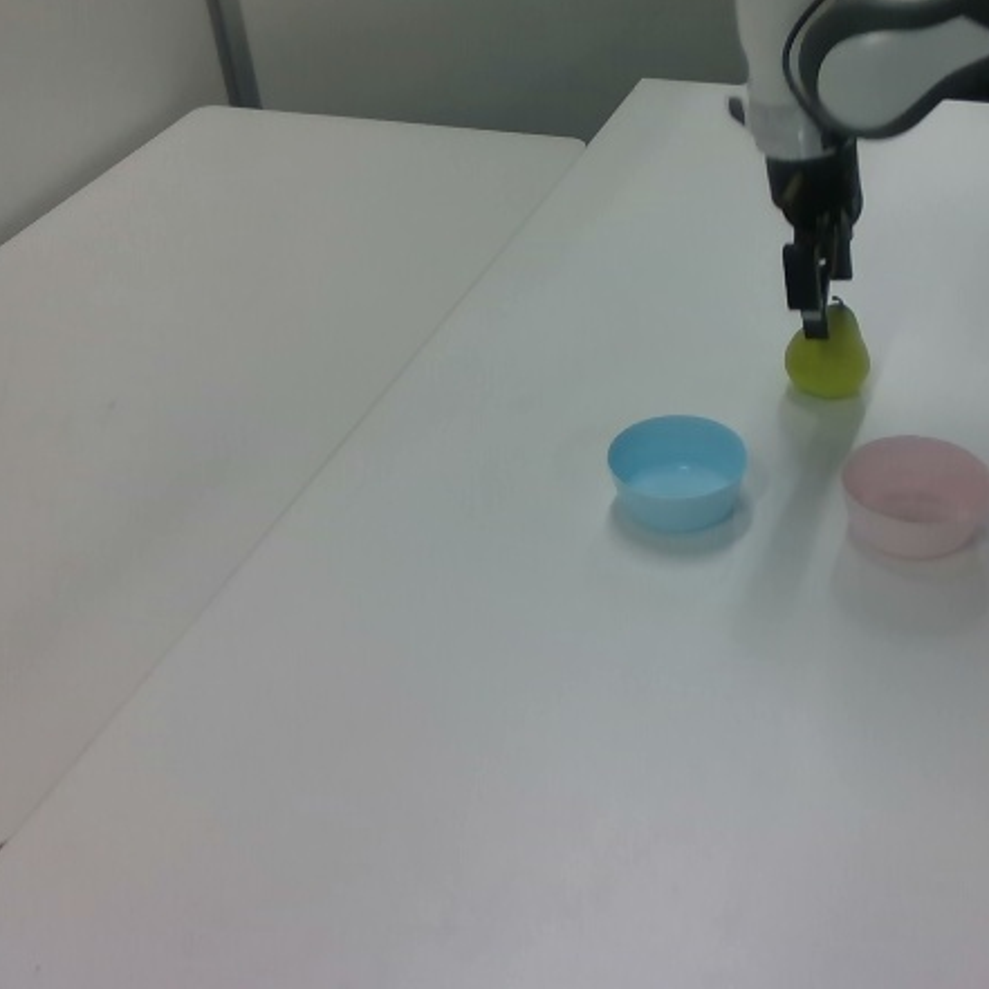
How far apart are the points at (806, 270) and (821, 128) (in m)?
0.119
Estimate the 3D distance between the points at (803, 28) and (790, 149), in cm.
10.0
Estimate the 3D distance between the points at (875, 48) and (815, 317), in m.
0.295
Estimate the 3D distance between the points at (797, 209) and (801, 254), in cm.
4.0
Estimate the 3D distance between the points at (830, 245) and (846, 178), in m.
0.062
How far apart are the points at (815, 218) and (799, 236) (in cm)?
2.1
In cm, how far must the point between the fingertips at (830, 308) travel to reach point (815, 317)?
6.1
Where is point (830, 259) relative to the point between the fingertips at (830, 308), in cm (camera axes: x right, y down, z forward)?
-1.4, -3.4, -7.3
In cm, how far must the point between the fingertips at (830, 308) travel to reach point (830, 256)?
8.2
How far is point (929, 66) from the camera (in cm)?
91.5
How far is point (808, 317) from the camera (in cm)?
116.8
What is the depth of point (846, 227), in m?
1.186
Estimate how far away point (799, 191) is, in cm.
111.6
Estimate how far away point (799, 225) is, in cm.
113.5
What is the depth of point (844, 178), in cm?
111.0
